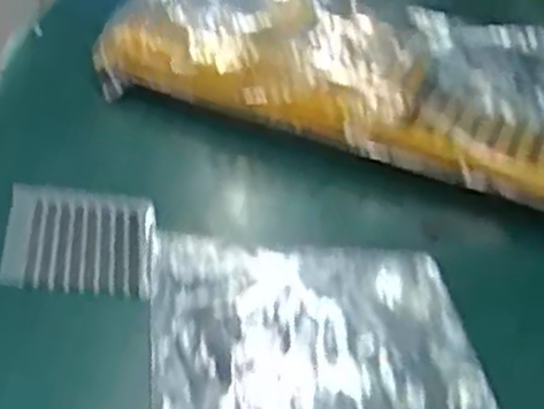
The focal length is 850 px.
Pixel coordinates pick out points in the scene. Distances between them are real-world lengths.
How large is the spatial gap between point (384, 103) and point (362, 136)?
0.020m

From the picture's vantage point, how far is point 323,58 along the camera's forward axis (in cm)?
49.1

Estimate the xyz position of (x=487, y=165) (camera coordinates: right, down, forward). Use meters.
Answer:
(0.102, -0.019, 0.457)

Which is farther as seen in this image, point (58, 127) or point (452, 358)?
point (58, 127)

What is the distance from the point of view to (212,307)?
1.166 ft

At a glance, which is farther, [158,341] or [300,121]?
[300,121]

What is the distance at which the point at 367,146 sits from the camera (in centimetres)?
47.3

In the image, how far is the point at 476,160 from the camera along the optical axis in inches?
18.01

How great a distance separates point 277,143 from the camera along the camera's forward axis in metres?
0.480

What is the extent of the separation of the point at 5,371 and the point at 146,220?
0.386ft

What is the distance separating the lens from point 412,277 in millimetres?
401

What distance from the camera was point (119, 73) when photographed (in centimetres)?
49.4

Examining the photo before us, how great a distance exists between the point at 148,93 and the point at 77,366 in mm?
218

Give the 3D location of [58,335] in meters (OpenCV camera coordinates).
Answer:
(-0.084, 0.052, 0.326)

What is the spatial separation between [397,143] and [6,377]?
250mm

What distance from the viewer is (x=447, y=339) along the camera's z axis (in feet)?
1.187

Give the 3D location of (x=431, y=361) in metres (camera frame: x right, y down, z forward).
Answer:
(0.061, 0.062, 0.355)

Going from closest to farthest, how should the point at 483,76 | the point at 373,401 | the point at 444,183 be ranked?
the point at 373,401 < the point at 444,183 < the point at 483,76

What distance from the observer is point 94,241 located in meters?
0.382

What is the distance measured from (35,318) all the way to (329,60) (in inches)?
9.26

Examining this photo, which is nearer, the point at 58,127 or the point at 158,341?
the point at 158,341

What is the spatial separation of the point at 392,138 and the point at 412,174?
0.069ft

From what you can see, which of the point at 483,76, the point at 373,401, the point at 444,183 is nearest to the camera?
the point at 373,401
